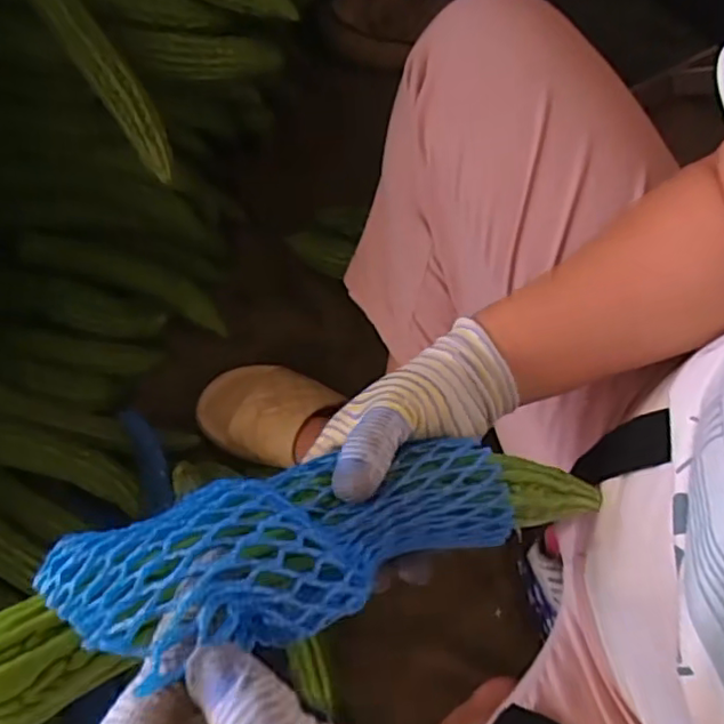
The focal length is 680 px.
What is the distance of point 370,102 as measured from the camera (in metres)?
0.83

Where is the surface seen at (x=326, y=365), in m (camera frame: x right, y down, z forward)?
(-0.039, 0.004, 0.736)

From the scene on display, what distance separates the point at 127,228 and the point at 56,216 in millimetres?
71

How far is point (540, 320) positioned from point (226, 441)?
39.1cm

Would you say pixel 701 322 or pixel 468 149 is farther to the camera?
pixel 468 149

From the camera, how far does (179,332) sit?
73.0 cm

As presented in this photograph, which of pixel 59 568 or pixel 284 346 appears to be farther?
pixel 284 346

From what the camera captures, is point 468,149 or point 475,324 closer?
point 475,324

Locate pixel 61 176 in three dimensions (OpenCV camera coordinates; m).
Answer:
(-0.301, -0.185, 0.669)

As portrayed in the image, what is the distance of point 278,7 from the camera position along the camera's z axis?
1.809ft

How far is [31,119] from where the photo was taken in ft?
2.05

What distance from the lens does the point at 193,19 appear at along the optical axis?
568mm

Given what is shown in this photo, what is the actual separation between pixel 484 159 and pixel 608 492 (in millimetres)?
231

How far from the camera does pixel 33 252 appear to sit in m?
0.71

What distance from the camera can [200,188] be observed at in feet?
2.34

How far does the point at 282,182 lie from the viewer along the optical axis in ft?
2.84

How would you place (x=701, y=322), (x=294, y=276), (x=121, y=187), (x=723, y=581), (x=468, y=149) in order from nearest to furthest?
1. (x=723, y=581)
2. (x=701, y=322)
3. (x=468, y=149)
4. (x=121, y=187)
5. (x=294, y=276)

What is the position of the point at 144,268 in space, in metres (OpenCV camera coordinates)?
(-0.235, -0.101, 0.724)

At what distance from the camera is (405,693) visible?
0.61 m

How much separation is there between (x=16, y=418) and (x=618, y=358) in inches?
20.92

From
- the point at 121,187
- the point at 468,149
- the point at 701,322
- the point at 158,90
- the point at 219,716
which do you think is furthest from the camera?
the point at 121,187

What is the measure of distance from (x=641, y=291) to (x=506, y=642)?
1.310 feet

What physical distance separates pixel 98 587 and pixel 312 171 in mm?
698
